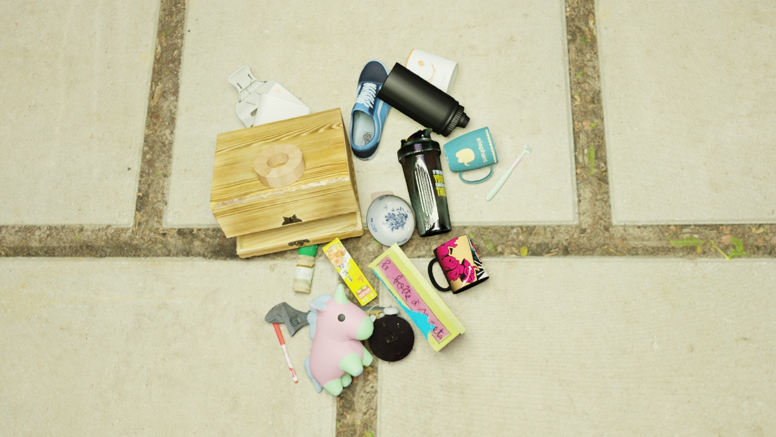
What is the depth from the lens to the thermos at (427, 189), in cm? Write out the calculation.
Opposite edges: (414, 132), (438, 234)
True span across the line of sight ≈ 22.4 cm
Span in pixels = √((438 - 414)² + (234 - 132)²) = 105 px
Focal length ≈ 560 px
Distance from the camera = focal length · true span / span in pixels = 560 · 22.4 / 105 = 119.5 cm
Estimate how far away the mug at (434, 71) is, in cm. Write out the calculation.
Opposite edges: (406, 61), (454, 78)
True span across the line of sight ≈ 11.6 cm
Span in pixels = √((454 - 406)² + (78 - 61)²) = 51 px
Distance from the camera = focal length · true span / span in pixels = 560 · 11.6 / 51 = 127.4 cm
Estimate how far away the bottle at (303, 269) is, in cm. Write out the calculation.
Opposite edges: (308, 245), (301, 293)
True span across the line of sight ≈ 10.3 cm
Span in pixels = √((308 - 301)² + (293 - 245)²) = 49 px
Distance from the camera = focal length · true span / span in pixels = 560 · 10.3 / 49 = 117.7 cm
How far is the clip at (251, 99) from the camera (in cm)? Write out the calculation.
Opposite edges: (270, 80), (245, 126)
True span across the line of sight ≈ 12.1 cm
Span in pixels = √((270 - 245)² + (126 - 80)²) = 52 px
Distance from the camera = focal length · true span / span in pixels = 560 · 12.1 / 52 = 130.3 cm
